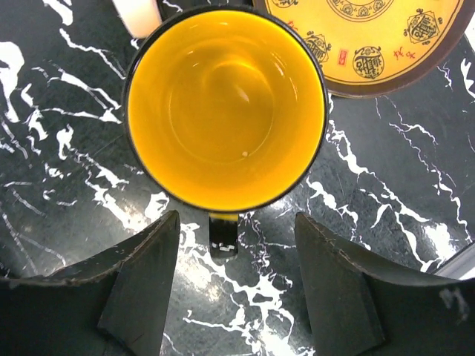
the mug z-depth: 7 inches.
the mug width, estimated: 3 inches.
